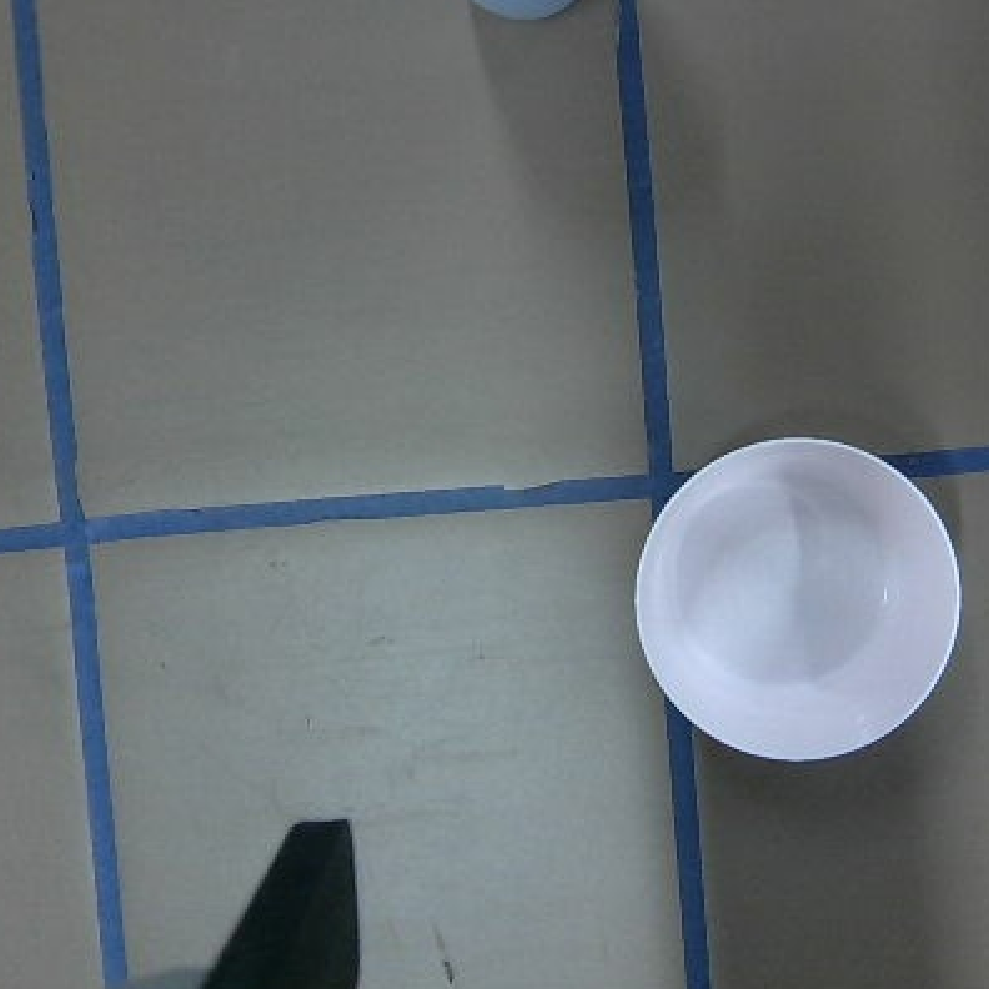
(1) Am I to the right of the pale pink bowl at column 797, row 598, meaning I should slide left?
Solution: No
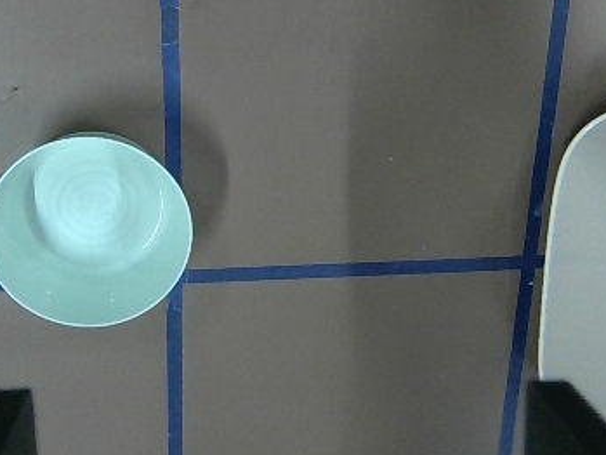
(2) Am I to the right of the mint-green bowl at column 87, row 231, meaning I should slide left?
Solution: Yes
